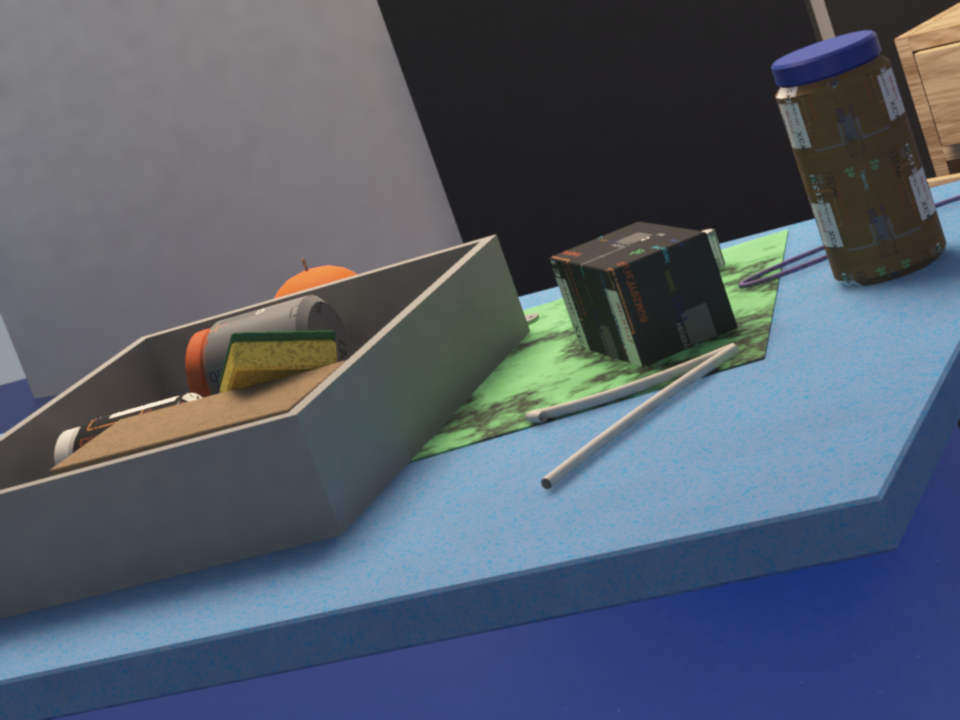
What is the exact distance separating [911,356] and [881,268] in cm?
18.9

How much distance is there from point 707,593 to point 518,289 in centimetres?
185.7

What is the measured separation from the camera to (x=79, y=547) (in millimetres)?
1414

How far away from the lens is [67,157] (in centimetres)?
632.8

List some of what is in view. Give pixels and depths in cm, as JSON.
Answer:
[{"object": "jar", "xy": [858, 159], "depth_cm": 147.9}]

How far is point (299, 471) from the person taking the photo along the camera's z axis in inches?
53.36

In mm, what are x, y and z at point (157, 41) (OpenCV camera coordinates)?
(-802, -792, 5931)

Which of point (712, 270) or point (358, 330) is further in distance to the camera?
point (358, 330)

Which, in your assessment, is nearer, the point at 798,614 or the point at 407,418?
the point at 407,418

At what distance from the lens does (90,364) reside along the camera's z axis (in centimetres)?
661.0

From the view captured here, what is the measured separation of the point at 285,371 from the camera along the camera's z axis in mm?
1505

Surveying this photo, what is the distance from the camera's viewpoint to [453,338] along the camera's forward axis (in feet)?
5.204

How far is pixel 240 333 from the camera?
4.923ft

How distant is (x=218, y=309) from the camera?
6175 mm

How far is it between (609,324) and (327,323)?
0.246m

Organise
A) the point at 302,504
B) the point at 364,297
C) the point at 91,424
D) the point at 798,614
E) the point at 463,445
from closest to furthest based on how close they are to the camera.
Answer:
the point at 302,504 < the point at 463,445 < the point at 91,424 < the point at 364,297 < the point at 798,614

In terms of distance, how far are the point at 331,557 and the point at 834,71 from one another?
0.440 m

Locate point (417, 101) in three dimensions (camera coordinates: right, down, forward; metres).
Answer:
(-0.131, -0.541, 4.995)
